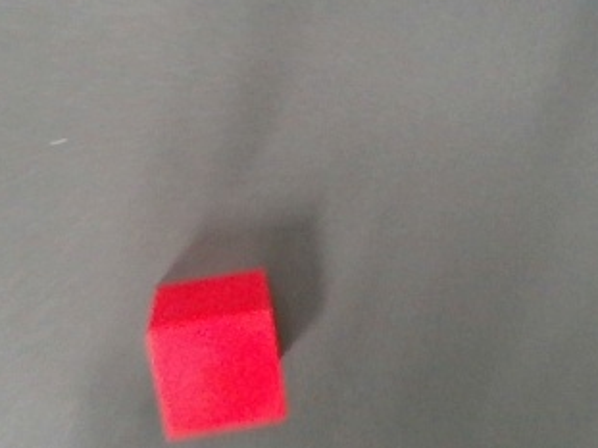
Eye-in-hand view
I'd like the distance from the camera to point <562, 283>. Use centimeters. Approximately 25.2 centimetres
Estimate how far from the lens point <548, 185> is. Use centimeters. Approximately 24.1 centimetres
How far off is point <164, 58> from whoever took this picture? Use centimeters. Approximately 21.7 centimetres
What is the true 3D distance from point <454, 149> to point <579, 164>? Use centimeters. Approximately 4.2 centimetres
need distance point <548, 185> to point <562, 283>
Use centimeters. Approximately 3.5 centimetres
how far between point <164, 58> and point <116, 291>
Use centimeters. Approximately 7.4 centimetres
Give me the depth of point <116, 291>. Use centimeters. Approximately 23.5 centimetres
